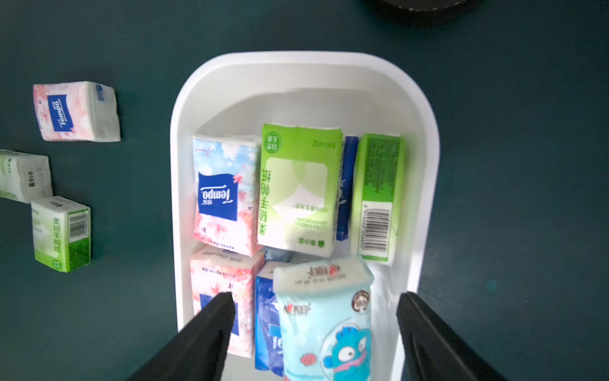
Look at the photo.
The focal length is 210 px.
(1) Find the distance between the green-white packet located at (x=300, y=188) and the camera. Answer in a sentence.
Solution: I'd estimate 13.6 cm.
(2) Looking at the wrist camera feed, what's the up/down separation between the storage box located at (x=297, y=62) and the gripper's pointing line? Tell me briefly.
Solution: 9.3 cm up in the wrist view.
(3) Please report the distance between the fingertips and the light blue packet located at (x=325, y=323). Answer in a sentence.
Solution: I'd put it at 3.2 cm.
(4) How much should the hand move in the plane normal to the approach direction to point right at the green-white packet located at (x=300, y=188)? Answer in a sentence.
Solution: It's 1.0 cm left and 2.7 cm up.
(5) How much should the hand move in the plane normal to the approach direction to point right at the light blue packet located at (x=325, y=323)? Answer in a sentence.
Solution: It's 0.5 cm right and 2.8 cm down in the gripper's frame.
